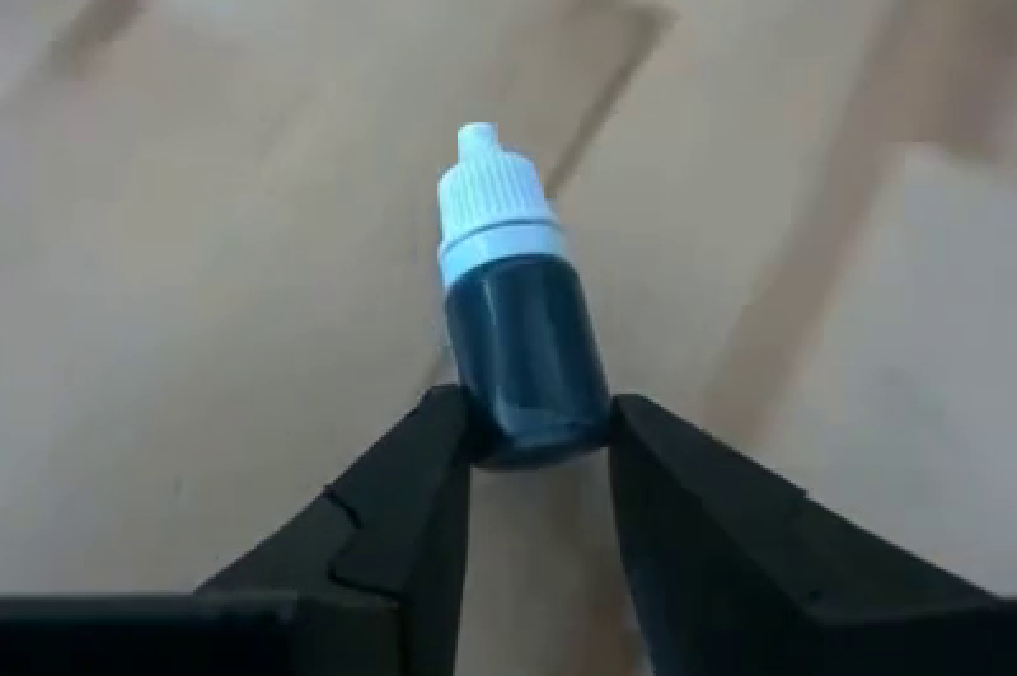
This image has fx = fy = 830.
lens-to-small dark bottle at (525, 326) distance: 10.0 cm.
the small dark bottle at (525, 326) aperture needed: 1.7 cm.
